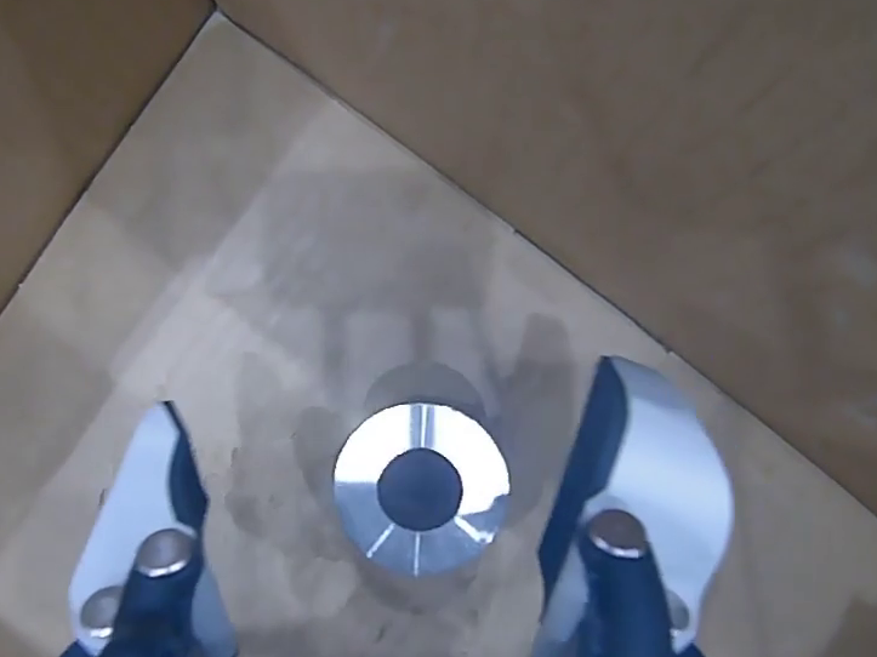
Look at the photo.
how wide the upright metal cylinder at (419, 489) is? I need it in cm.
3.7 cm
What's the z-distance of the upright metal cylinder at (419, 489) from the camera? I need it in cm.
12.4 cm
